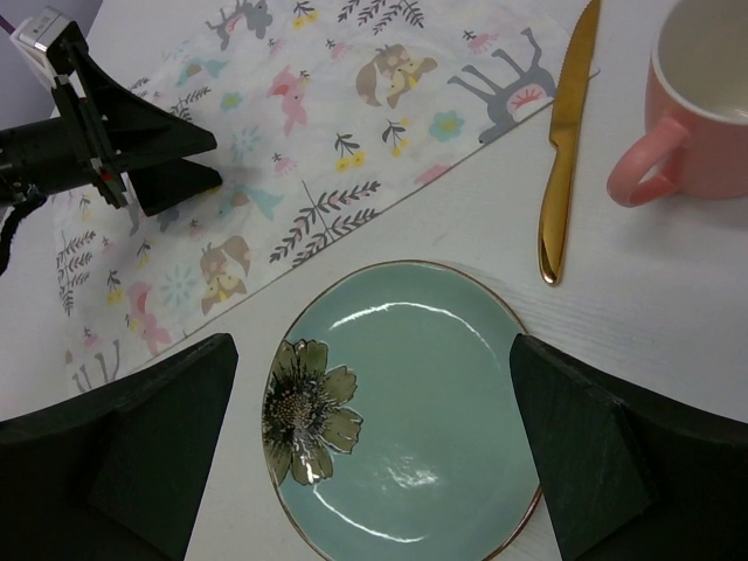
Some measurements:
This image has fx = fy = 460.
Project the fingertip-to-gold knife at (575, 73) vector onto the approach axis: how long is it? Answer in a sentence. -> Only counting the approach direction, the gold knife is forward of the fingertip plane by 235 mm.
Which way is the plate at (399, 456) from the fingertips, left or right, and how far? Answer in a sentence. -> Lining my fingers up with the plate takes a sideways move of 19 mm right.
The gold utensil handle, left or right of the fingertips, and how much? Answer in a sentence. -> In the left-right direction, the gold utensil handle is displaced from the claw by 121 mm right.
What is the Euclidean distance from the gripper fingertips to the pink mug? Answer in a sentence. -> From the end effector fingertips to the pink mug it is 175 mm.
Depth of the plate from the viewer? Answer in a sentence. -> Looking through the camera, the plate is about 301 mm away.
Gripper needs to go left or right to reach the gold knife? Answer in a sentence. -> To center on the gold knife, the arm must translate right.
What is the forward (approach-axis) distance from the jaw tips to the gold utensil handle? Answer in a sentence. -> Moving straight along its axis, the tool tip reaches the level of the gold utensil handle after 154 mm.
